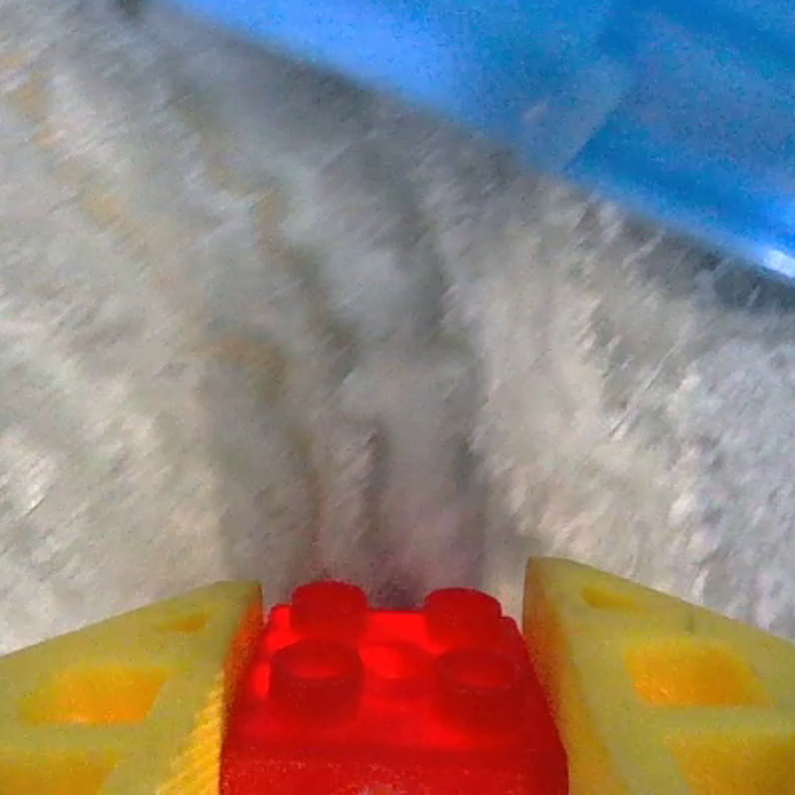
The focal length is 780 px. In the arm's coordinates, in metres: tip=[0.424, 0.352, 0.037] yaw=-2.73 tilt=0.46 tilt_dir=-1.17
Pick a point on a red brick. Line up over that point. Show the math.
Red brick: at (393, 707)
Going straight down, the gripper lands at: (387, 611)
Gap right in the picture ≈ 0.001 m
Gap up in the picture ≈ -0.001 m
Picture right, in the arm's axes = (cos(yaw), sin(yaw)) = (cos(-2.73), sin(-2.73)) = (-0.916, -0.400)
Picture up, in the arm's axes = (-sin(yaw), cos(yaw)) = (0.400, -0.916)
Move = gap right * picture right + gap up * picture up = 0.001 * (-0.916, -0.400) + (-0.001) * (0.400, -0.916) = (-0.001, 0.001) m
New position = tip + move = (0.424, 0.352) + (-0.001, 0.001) = (0.423, 0.353) m
Length of the move = sqrt((-0.001)^2 + 0.001^2) = 0.001 m
Lined up before moving (within 0.02 m)? 0.001 < 0.02, so yes
